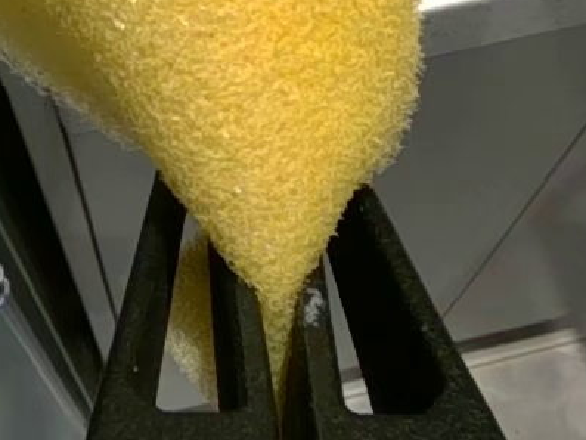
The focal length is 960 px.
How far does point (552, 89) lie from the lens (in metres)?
0.525

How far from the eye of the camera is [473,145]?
0.565m

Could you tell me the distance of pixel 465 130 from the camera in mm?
544

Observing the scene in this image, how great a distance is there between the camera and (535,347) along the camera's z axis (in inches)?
48.33

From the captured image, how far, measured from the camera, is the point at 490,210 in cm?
68.0

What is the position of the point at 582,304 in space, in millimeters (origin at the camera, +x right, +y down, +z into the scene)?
(297, 86, 1048)

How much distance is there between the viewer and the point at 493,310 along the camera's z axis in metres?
0.973

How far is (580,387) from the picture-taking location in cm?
121.4

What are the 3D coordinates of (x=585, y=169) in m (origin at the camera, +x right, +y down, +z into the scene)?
(0.189, -0.035, 0.653)

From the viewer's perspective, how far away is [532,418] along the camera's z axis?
119.6 centimetres

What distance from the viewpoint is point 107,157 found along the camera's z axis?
459 millimetres
